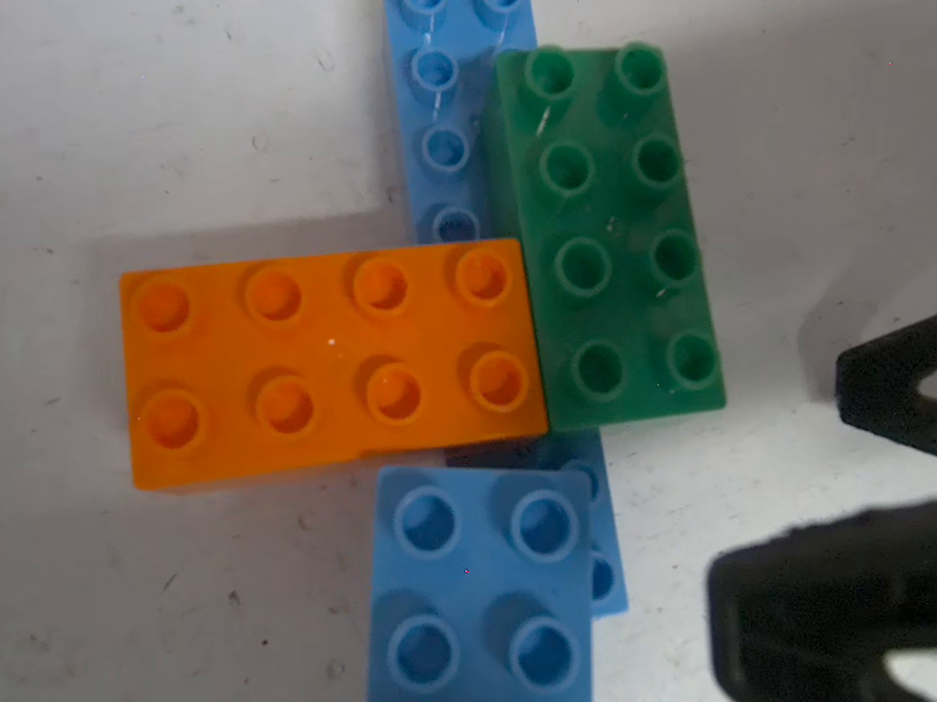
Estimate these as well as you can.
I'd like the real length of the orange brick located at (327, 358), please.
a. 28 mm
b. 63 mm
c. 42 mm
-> b. 63 mm
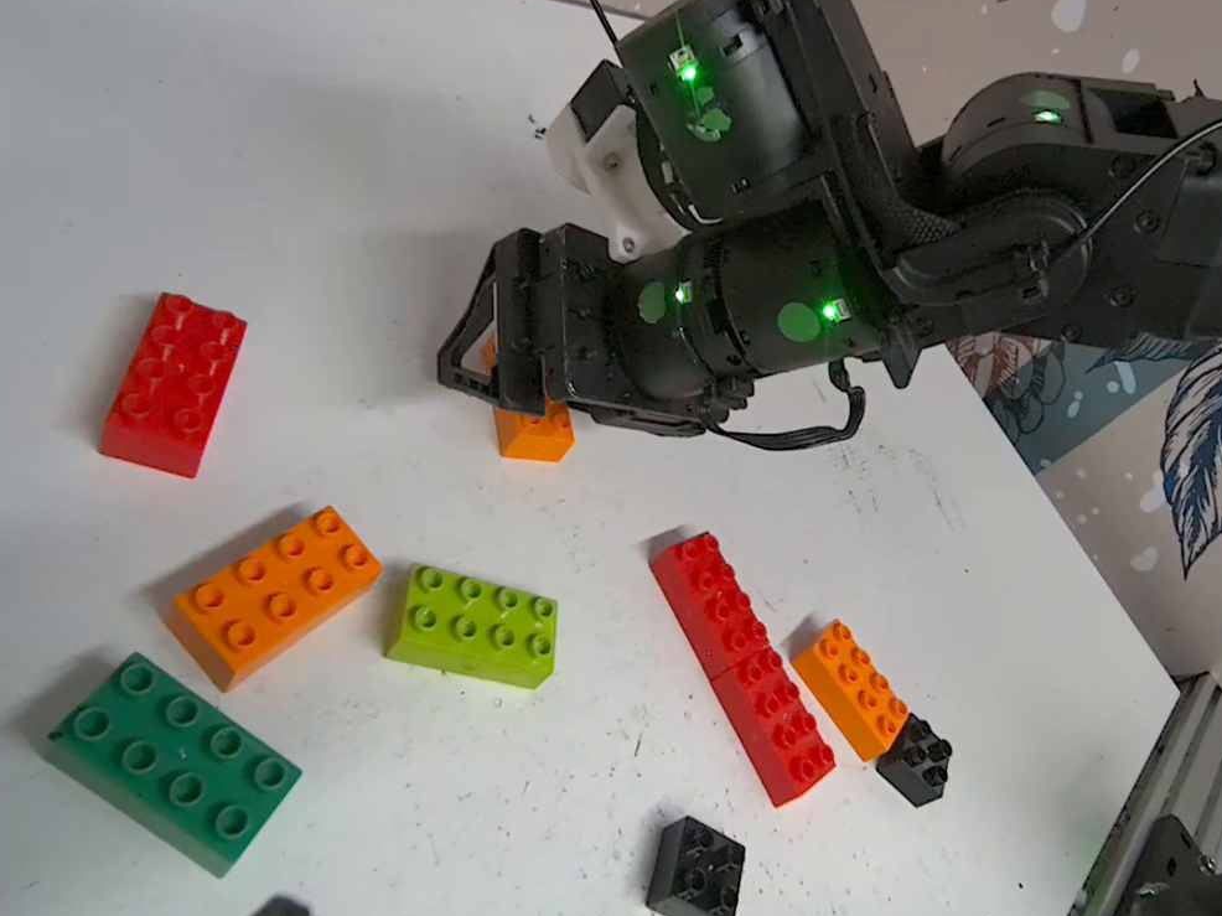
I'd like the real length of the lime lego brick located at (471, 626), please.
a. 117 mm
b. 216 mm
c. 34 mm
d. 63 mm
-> d. 63 mm
